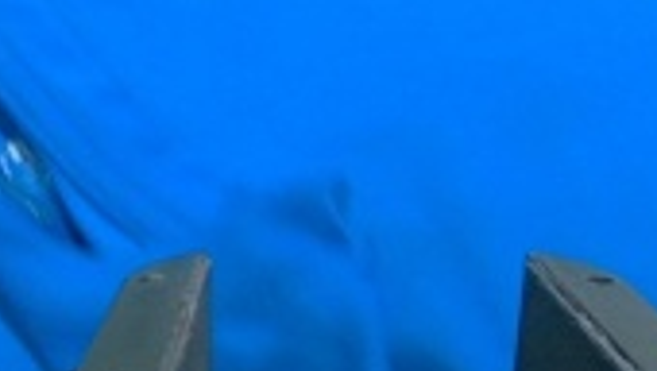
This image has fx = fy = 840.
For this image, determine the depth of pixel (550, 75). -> ~17.1 centimeters
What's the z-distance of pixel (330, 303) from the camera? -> ~13.0 centimeters
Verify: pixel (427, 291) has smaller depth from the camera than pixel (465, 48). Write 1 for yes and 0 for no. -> 1
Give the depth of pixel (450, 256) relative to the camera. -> ~14.1 centimeters
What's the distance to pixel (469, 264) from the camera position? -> ~14.0 centimeters
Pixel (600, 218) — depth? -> ~14.6 centimeters
